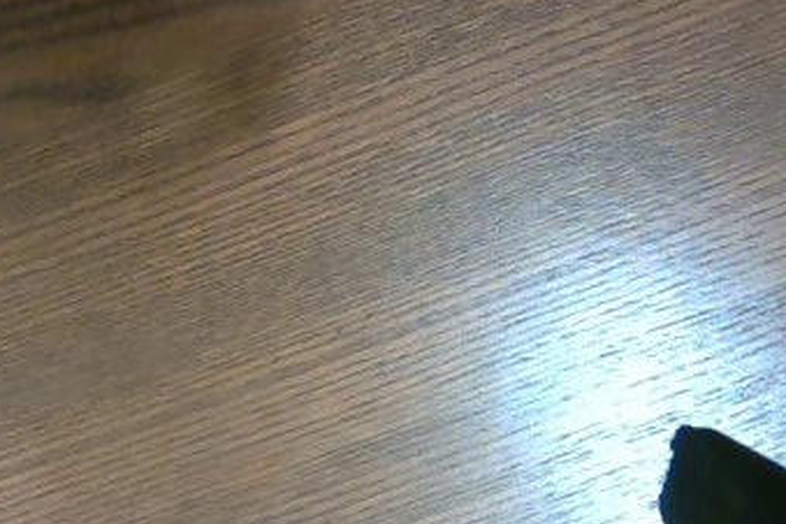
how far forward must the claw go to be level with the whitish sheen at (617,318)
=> Around 8.0 centimeters forward.
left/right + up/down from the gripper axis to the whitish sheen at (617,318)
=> It's 7.7 centimeters right and 3.3 centimeters down in the gripper's frame.
